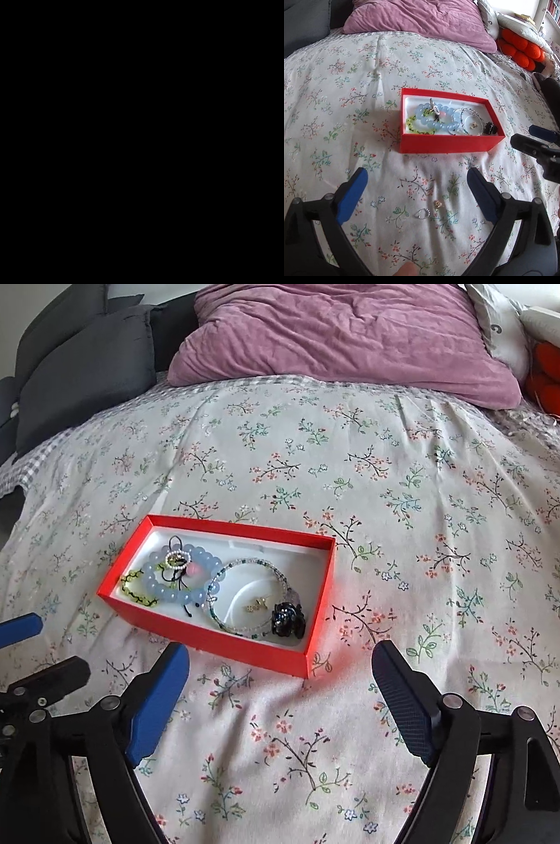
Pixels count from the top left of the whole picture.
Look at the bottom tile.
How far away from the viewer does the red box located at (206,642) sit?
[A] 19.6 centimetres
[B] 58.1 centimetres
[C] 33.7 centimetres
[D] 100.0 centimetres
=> A
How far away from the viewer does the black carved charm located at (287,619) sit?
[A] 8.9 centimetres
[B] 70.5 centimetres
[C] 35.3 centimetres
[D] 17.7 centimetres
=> D
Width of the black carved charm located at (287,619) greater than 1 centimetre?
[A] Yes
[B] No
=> A
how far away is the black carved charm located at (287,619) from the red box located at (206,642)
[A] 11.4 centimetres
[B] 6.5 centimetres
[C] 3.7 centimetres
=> B
